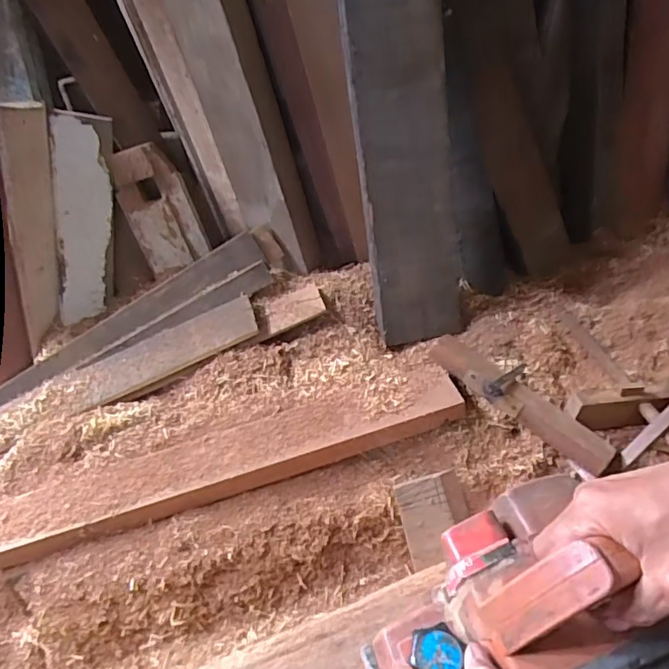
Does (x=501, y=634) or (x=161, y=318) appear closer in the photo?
(x=501, y=634)

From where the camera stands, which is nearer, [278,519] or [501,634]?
[501,634]

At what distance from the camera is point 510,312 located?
40.55 inches

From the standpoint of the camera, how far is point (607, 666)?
13.55 inches

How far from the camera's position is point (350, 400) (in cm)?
87.1

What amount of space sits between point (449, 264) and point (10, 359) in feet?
2.966

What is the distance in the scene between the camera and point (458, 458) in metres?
0.842

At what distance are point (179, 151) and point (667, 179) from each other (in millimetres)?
1214

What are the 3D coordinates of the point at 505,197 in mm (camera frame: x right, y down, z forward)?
(357, -286, 1114)

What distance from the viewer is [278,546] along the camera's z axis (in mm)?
778

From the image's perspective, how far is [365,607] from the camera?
23.11 inches

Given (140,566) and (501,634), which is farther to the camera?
(140,566)

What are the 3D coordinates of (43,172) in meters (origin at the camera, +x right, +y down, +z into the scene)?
(-0.540, -0.300, 0.994)

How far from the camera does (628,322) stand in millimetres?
1001

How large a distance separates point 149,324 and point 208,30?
0.528m

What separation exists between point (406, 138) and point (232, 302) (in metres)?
0.441

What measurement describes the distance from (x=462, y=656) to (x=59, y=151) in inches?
40.77

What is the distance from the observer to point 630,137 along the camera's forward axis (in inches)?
52.11

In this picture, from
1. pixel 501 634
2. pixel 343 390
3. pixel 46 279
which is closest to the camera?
pixel 501 634

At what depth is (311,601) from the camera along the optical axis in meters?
0.779

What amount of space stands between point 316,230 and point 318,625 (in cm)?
74.2

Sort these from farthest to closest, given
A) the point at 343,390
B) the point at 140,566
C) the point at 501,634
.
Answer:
1. the point at 343,390
2. the point at 140,566
3. the point at 501,634

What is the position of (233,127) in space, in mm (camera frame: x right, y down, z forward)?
(-183, -376, 973)
